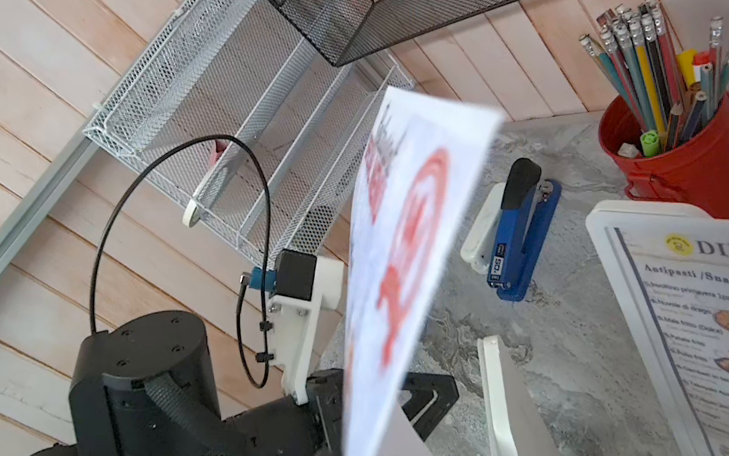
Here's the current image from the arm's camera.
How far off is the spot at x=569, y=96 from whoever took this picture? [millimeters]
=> Its depth is about 695 mm.
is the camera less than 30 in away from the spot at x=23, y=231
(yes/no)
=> Yes
